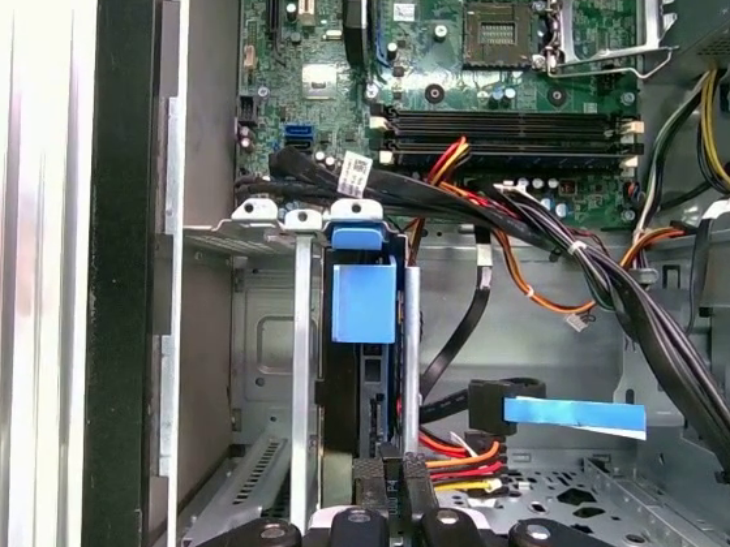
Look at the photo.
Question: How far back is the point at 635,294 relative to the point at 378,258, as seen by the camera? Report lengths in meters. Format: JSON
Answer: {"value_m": 0.056}

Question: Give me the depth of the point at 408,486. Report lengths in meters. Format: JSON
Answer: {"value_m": 0.133}

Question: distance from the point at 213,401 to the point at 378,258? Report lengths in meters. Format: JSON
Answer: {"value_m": 0.154}

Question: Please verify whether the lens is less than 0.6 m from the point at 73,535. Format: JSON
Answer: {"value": true}

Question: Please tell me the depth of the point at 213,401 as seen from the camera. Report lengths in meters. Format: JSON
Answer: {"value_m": 0.279}

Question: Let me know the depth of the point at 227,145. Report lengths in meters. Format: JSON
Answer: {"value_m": 0.301}

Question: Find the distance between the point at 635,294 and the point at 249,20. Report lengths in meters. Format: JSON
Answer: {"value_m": 0.269}

